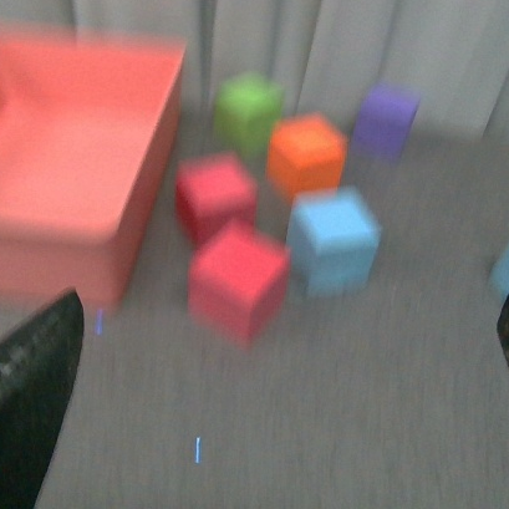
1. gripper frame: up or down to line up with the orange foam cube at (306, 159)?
down
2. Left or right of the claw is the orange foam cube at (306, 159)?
right
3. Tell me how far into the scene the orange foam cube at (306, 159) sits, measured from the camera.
50.9 cm
